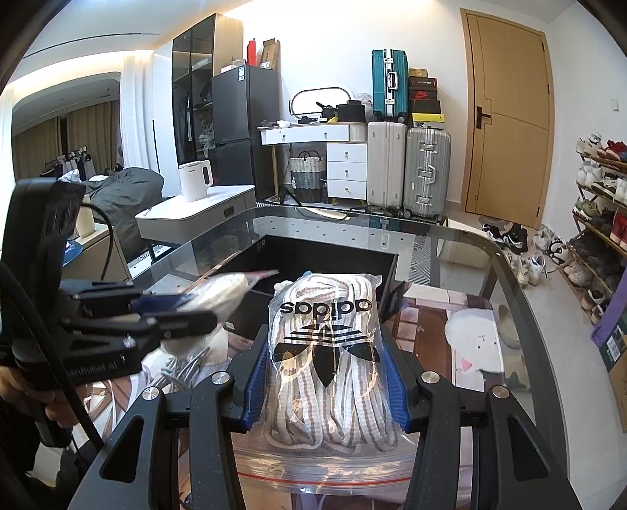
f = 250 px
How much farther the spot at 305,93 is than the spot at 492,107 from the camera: 60.6 cm.
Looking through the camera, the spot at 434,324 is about 26.4 cm away.
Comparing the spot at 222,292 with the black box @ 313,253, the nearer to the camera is the spot at 222,292.
